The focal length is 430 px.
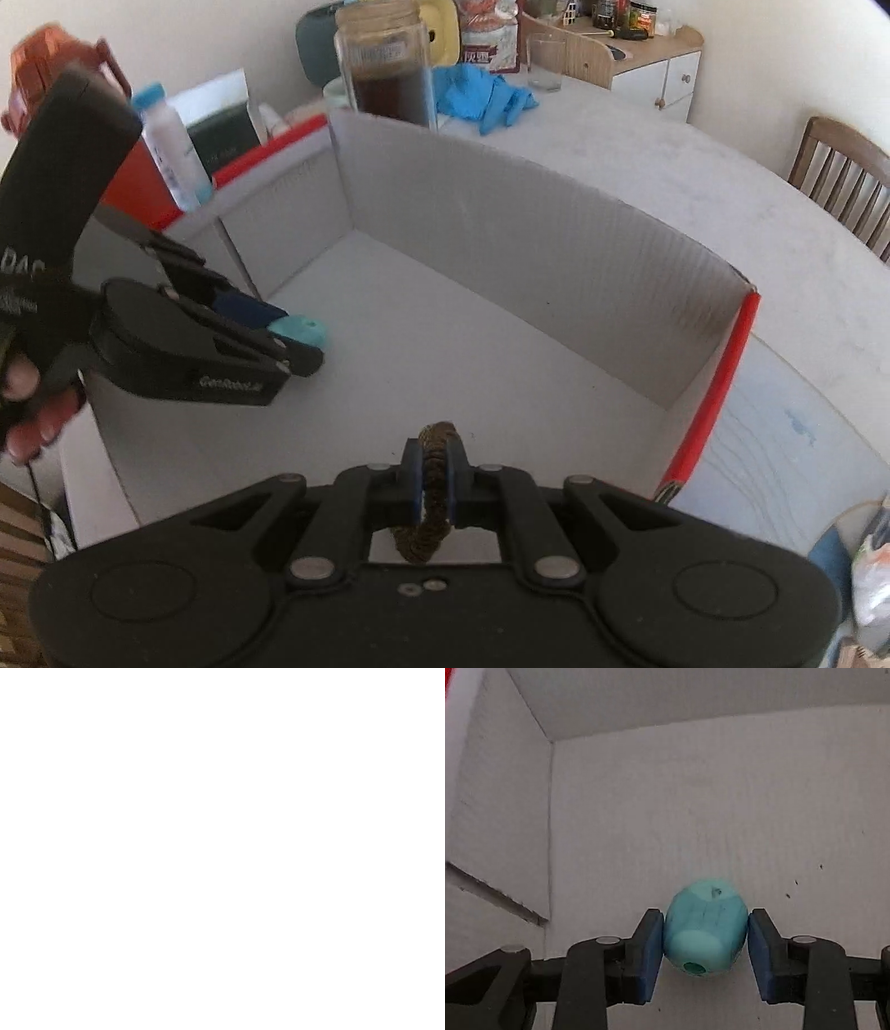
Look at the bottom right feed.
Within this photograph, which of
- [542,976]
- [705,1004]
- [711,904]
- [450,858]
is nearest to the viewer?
[542,976]

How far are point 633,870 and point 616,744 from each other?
6.9cm

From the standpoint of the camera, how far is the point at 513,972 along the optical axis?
0.09m

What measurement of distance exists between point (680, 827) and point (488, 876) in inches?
3.63

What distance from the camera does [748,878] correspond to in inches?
7.44

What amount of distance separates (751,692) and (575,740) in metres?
0.10

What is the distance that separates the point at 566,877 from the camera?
20.2 cm

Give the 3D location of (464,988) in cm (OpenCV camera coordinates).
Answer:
(-4.4, 3.0, 8.3)

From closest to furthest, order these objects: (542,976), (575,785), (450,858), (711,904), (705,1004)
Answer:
1. (542,976)
2. (450,858)
3. (711,904)
4. (705,1004)
5. (575,785)

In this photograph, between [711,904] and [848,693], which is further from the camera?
[848,693]

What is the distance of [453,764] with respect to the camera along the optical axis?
4.85 inches

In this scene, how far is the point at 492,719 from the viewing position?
15.6 centimetres

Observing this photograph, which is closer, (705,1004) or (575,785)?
(705,1004)

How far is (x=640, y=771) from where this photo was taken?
214 mm

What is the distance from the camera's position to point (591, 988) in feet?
0.28

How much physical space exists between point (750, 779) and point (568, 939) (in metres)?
0.11

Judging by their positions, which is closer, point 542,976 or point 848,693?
point 542,976

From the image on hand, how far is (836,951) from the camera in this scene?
0.10 m

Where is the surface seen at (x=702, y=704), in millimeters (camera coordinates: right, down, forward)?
(17, -72, 210)

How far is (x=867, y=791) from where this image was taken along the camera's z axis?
194 mm

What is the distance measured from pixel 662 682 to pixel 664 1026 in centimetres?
15.4

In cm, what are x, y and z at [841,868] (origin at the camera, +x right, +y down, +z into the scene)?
(7.8, 1.0, 18.4)

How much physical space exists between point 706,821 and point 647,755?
0.05m
